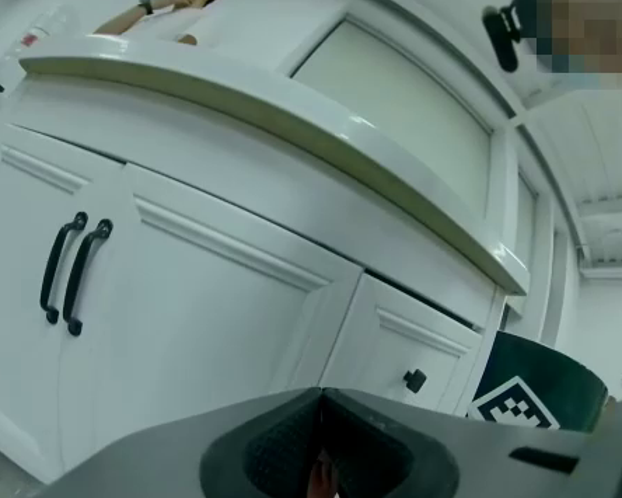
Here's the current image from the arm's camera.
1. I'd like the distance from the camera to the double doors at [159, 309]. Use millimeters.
175 mm
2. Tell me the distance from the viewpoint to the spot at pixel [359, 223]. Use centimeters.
24.5 cm
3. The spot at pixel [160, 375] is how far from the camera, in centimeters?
16.4 cm
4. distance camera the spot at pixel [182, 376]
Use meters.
0.171 m
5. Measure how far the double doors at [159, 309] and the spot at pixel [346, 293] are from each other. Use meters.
0.197 m
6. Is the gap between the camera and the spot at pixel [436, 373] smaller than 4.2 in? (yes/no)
no
